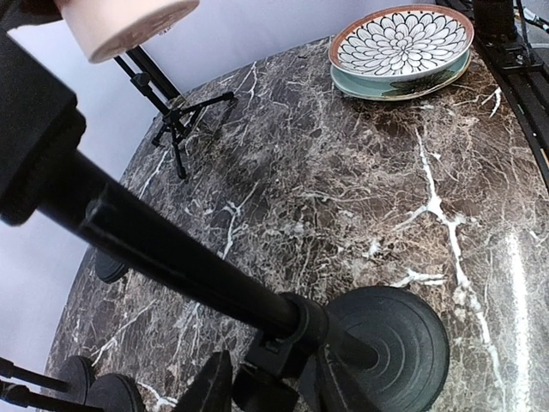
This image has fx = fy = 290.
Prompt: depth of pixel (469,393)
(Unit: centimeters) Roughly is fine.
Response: 14

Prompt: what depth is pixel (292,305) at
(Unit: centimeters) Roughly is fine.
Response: 9

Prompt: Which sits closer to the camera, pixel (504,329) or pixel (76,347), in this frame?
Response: pixel (504,329)

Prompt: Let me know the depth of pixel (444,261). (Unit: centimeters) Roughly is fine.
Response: 20

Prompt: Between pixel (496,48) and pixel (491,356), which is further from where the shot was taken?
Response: pixel (496,48)

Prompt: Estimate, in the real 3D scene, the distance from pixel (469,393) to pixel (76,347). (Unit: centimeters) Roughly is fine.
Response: 51

